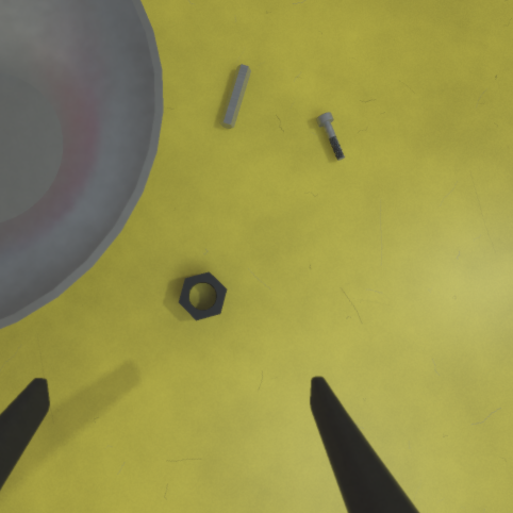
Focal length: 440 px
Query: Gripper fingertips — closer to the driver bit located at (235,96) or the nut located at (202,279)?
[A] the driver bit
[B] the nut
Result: B
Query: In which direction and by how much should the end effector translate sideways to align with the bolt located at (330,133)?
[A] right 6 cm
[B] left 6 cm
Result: A
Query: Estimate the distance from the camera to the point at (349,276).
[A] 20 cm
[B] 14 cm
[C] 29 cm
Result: A
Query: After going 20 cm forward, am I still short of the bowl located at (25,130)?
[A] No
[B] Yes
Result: A
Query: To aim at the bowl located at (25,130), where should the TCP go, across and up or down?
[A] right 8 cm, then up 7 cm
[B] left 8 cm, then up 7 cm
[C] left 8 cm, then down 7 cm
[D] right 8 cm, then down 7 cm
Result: B
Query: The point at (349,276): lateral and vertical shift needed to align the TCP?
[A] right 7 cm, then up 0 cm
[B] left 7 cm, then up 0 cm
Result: A
